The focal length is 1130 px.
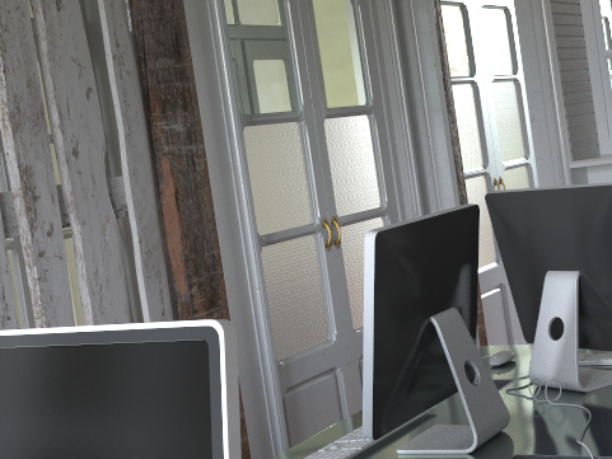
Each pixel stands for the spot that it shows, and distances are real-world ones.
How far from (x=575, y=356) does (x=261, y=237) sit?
4.74ft

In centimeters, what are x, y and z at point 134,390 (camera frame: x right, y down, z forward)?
(-19, 18, 129)

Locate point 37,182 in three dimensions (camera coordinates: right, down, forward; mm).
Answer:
(-707, -125, 2991)

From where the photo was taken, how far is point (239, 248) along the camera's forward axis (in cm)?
362

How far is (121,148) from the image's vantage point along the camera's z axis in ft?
10.8

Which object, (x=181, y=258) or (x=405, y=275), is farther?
(x=181, y=258)

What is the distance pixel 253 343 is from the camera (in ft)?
11.9

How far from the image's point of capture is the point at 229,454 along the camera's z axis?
3.99 feet

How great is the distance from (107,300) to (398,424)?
45.7 inches

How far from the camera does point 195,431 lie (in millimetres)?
1240

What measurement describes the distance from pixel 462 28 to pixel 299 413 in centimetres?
223

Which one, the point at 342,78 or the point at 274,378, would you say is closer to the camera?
the point at 274,378

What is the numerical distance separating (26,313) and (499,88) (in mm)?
2511

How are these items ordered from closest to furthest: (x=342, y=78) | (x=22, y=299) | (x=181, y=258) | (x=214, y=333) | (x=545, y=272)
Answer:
(x=214, y=333) → (x=545, y=272) → (x=181, y=258) → (x=342, y=78) → (x=22, y=299)

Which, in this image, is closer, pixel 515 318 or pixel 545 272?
pixel 545 272

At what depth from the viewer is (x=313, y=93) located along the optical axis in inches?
163

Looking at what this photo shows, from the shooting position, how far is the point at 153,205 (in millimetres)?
3362

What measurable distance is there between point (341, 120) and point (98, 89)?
1.54 meters

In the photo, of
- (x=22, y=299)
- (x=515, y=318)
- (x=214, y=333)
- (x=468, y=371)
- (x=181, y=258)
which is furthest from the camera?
(x=515, y=318)

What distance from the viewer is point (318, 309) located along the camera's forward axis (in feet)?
13.4

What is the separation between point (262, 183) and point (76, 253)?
92 centimetres

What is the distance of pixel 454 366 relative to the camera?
2309 millimetres

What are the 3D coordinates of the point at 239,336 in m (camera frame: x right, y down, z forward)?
(-0.21, 0.34, 3.58)
